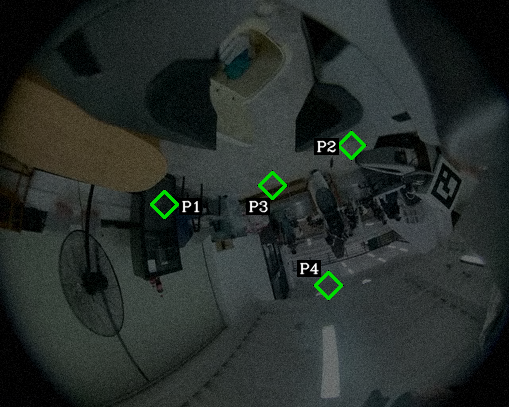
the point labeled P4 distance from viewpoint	375 cm.
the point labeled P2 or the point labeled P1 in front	The point labeled P1.
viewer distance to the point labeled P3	224 cm.
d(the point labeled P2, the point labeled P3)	148 cm.
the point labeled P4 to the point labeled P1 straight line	553 cm.
